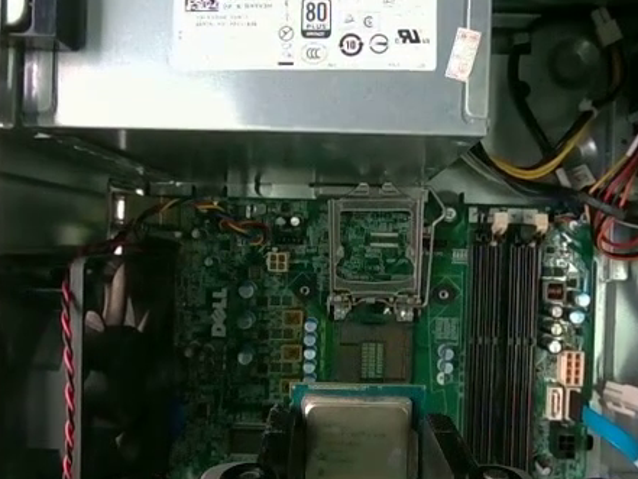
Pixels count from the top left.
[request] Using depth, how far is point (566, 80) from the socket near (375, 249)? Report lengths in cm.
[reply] Just about 14.3 centimetres.
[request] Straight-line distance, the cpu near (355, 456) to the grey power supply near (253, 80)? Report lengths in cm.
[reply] Looks like 11.2 centimetres.
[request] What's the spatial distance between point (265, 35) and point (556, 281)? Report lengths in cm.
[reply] About 21.1 centimetres.
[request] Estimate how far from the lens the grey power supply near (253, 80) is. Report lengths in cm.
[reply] 17.1 centimetres, roughly.
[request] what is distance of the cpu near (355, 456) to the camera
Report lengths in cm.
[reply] Approximately 15.6 centimetres.
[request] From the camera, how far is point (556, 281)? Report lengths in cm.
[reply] Around 30.2 centimetres.
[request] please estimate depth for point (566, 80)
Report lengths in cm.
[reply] It's 31.5 centimetres away.
